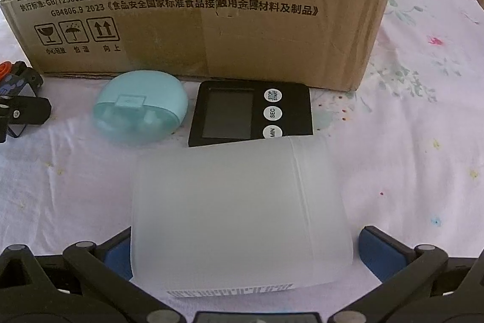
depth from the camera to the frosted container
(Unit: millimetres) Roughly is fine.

116 mm

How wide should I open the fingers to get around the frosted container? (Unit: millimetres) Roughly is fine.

59 mm

